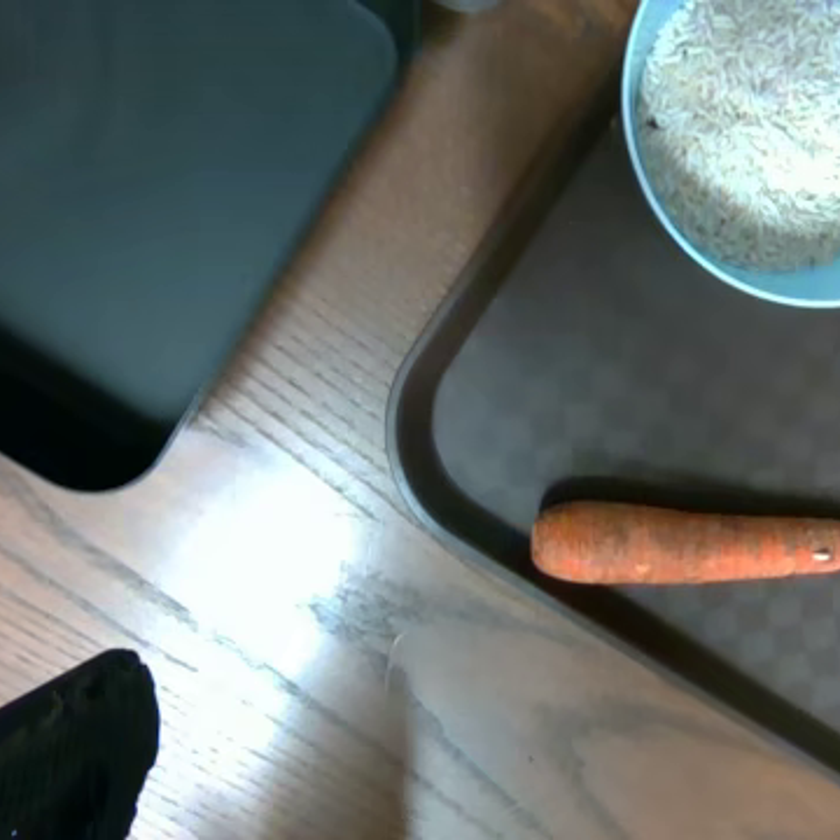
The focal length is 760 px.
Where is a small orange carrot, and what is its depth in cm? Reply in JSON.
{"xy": [603, 540], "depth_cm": 25.2}
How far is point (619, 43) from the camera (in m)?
0.254
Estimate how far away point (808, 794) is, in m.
0.305
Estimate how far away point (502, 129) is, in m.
0.257
